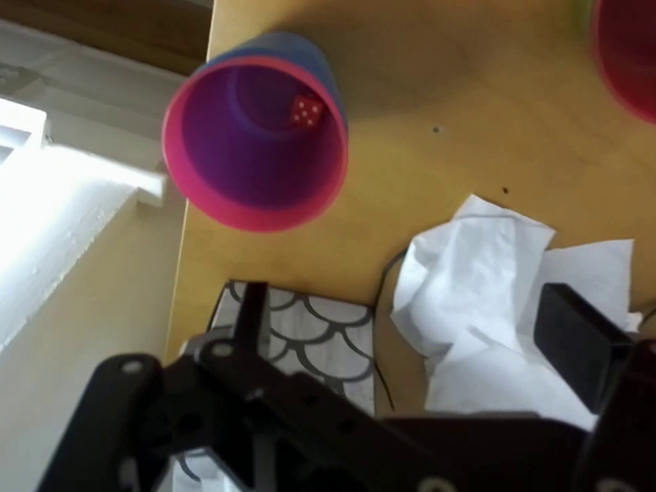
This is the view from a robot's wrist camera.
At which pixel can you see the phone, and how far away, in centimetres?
Not found
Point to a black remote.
Not found
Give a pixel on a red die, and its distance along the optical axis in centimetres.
x=306, y=111, 28 centimeters
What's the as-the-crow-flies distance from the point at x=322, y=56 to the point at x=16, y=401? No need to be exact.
Approximately 36 centimeters
